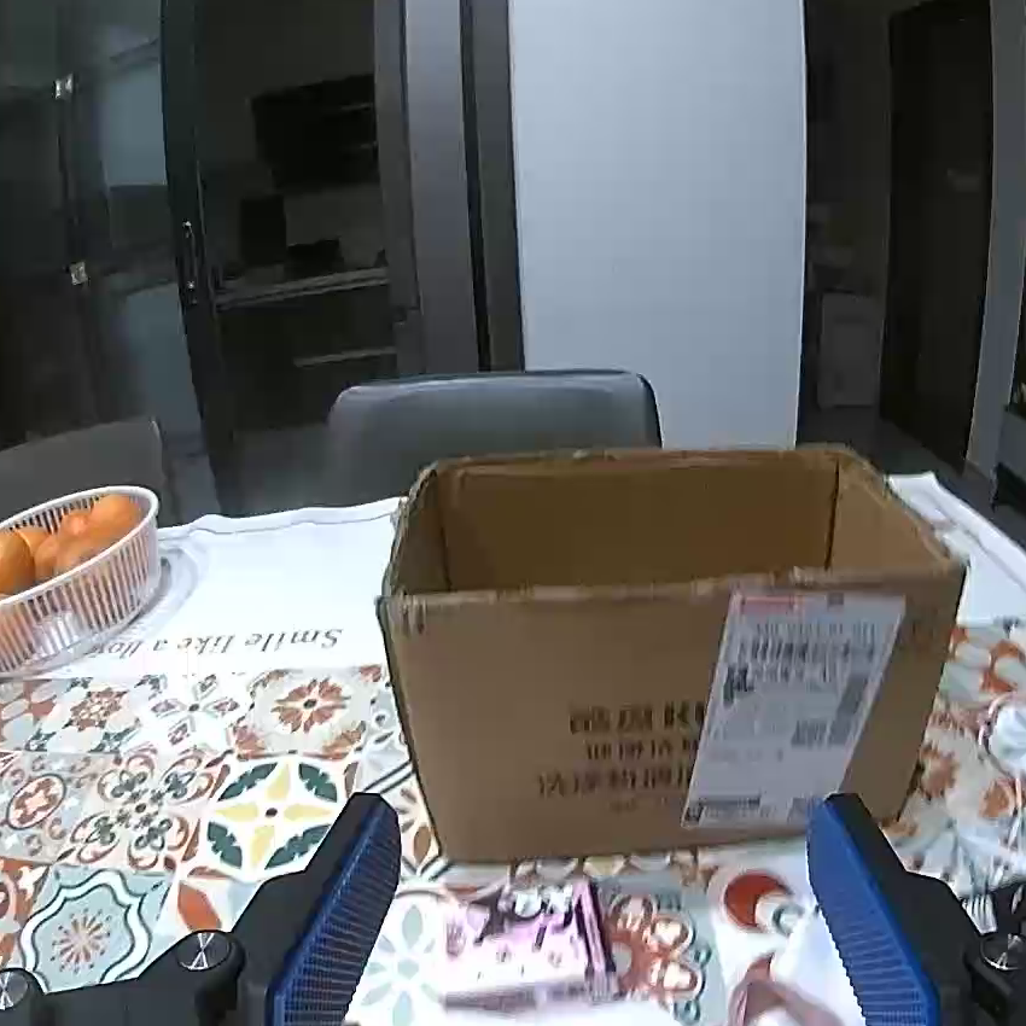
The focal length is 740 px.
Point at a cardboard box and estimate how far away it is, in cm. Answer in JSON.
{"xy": [554, 602], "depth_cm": 26.4}
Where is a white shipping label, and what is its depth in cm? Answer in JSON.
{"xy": [803, 662], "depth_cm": 28.7}
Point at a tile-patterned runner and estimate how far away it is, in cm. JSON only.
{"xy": [105, 782], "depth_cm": 38.4}
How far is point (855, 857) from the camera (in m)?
0.099
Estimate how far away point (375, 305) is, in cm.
307.0
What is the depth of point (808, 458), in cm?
39.2
